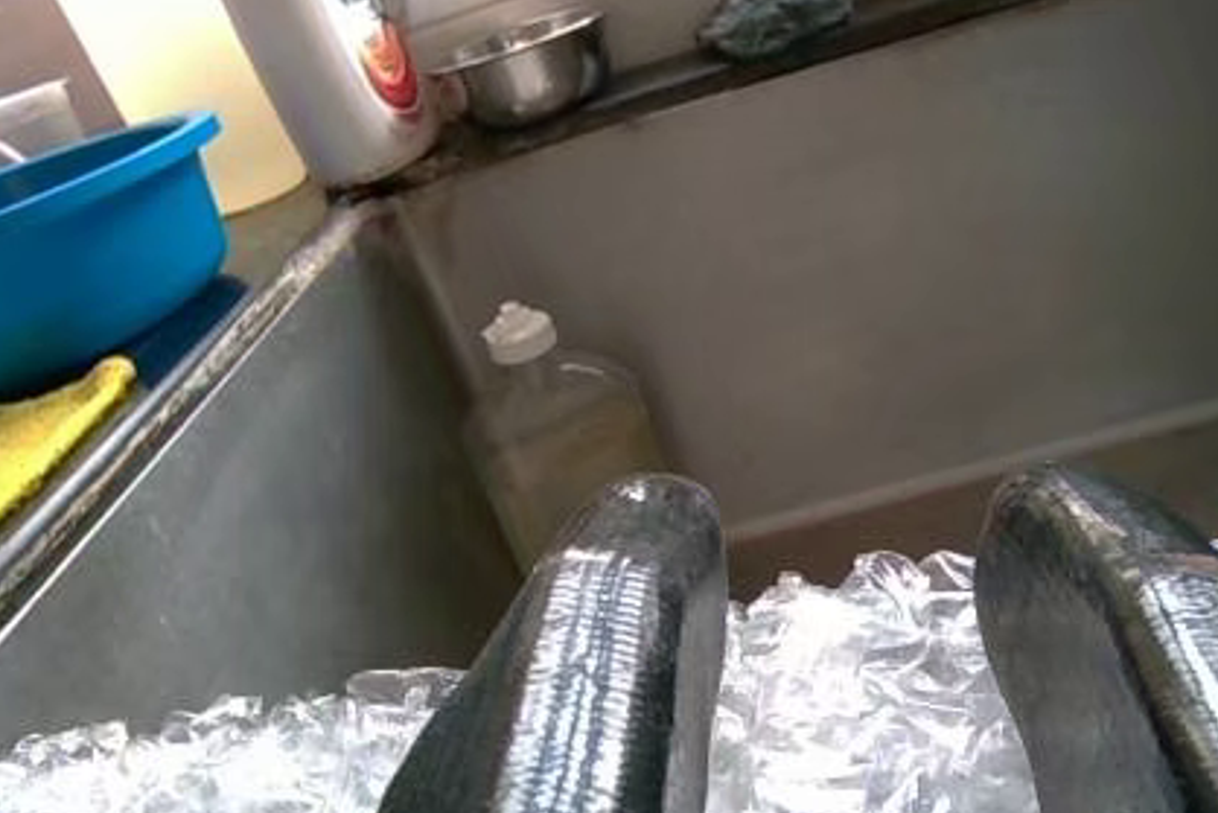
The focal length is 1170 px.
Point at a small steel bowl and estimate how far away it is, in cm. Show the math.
Position in the image: (523, 74)
Edges: (466, 98), (602, 46)
Size in pixels = sqrt((602 - 466)**2 + (98 - 46)**2) = 146 px
Real size ~ 6.4 cm
Depth = focal length * real size / size in pixels = 1170 * 6.4 / 146 = 51.3 cm
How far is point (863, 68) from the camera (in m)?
0.500
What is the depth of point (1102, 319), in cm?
55.4
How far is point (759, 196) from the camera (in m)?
0.524
